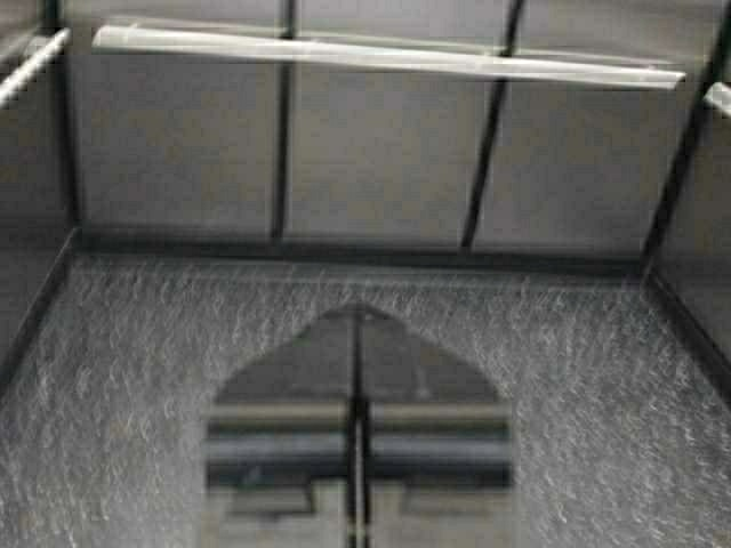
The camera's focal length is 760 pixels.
Q: Relative to the camera, is the spot at pixel [112, 400] farther off than the spot at pixel [221, 139]? Reply YES or NO.
A: NO.
Q: Relative to the camera, is the spot at pixel [618, 485] farther off than the spot at pixel [474, 72]? Reply YES or NO.
A: NO.
Q: Relative to the camera, is the spot at pixel [211, 373] farther off than the spot at pixel [143, 224]? Reply YES or NO.
A: NO.
